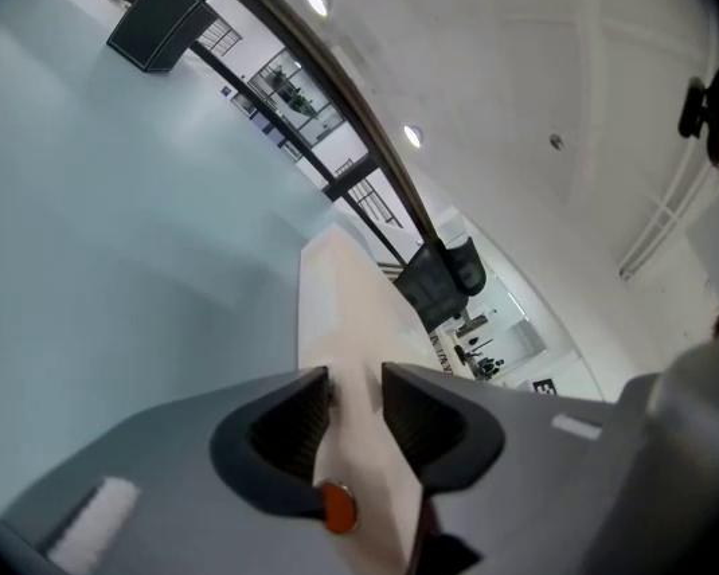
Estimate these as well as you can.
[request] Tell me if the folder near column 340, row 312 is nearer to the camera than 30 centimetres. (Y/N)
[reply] Y.
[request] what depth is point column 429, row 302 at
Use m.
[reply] Approx. 1.00 metres.
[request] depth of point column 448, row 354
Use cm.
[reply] Approx. 131 centimetres.
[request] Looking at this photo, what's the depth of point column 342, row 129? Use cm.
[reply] Approx. 524 centimetres.
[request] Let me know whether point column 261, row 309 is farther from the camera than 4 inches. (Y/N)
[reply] Y.
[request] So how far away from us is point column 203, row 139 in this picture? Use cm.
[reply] Approx. 17 centimetres.
